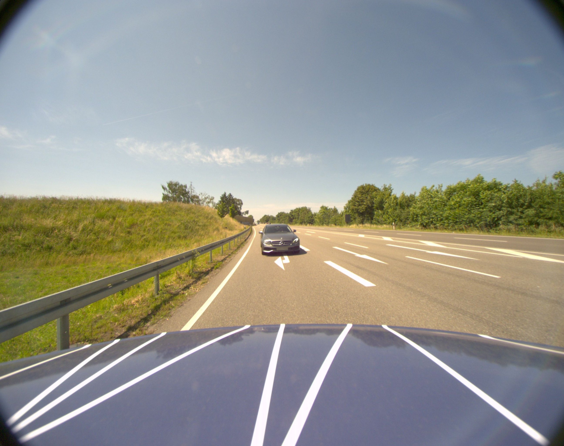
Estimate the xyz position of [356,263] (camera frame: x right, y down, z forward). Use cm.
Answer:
(282, 147, 759)

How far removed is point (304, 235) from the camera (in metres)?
22.8

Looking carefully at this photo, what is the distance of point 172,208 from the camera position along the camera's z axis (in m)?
32.3

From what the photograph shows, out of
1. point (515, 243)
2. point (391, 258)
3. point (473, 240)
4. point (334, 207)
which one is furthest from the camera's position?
point (334, 207)

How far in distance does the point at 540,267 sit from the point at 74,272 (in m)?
25.5

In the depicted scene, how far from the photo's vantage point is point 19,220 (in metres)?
19.5

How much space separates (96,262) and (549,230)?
37936mm

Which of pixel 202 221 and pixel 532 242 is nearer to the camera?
pixel 532 242

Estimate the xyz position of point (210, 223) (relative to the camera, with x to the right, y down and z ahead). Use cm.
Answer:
(-1347, -40, 3686)

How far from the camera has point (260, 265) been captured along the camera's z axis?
790cm

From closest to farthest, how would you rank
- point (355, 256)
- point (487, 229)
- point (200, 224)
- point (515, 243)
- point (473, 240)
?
1. point (355, 256)
2. point (515, 243)
3. point (473, 240)
4. point (487, 229)
5. point (200, 224)

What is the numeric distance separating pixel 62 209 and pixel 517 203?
152ft

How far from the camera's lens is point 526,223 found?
16.2 meters

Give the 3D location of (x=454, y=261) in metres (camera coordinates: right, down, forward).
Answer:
(6.53, 1.37, 7.54)

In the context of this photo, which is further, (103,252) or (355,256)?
(103,252)

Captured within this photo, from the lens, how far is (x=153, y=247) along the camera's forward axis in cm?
2259

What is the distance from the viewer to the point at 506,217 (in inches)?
687

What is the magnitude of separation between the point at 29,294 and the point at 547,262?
22999 millimetres

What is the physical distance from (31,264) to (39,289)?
966 cm

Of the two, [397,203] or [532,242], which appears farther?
[397,203]

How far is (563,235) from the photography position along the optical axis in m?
13.8

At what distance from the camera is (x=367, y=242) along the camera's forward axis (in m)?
14.3

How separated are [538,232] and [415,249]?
46.1ft
